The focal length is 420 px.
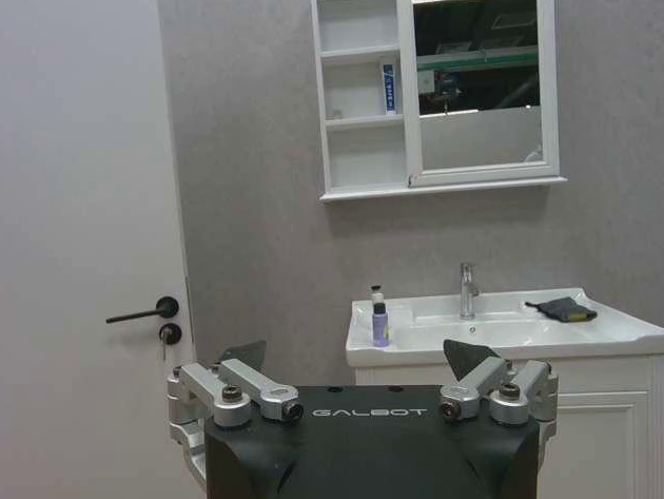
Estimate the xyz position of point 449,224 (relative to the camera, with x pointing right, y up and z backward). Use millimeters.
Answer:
(417, 89, -1471)

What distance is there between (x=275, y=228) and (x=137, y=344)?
2.201 feet

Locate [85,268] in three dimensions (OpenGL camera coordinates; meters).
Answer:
(-0.573, -0.044, -0.965)

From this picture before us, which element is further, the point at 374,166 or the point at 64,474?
the point at 374,166

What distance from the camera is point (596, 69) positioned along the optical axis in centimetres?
138.9

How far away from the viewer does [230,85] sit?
149.6cm

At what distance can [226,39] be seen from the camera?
148.4 cm

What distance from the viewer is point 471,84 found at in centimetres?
134.7

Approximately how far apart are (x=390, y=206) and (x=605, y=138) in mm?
764

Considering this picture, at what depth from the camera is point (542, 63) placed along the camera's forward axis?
130.0 centimetres

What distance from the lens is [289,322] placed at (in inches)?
61.01

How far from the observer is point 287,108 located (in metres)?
1.485

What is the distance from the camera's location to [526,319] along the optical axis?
1373 mm

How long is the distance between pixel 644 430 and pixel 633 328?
25.3 cm

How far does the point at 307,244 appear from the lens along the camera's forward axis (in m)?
1.520

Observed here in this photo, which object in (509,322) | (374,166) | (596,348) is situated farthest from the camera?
(374,166)

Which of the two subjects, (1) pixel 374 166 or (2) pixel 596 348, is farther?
(1) pixel 374 166

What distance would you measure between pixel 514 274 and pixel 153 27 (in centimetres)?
131.8

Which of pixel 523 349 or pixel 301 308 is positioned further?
pixel 301 308

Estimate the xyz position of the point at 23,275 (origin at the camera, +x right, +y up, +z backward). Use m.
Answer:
(-0.712, -0.061, -0.956)

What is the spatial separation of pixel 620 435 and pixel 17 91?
5.421ft

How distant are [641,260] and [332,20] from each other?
1359mm

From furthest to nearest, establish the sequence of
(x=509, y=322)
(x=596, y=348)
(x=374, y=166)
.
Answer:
(x=374, y=166) > (x=509, y=322) > (x=596, y=348)
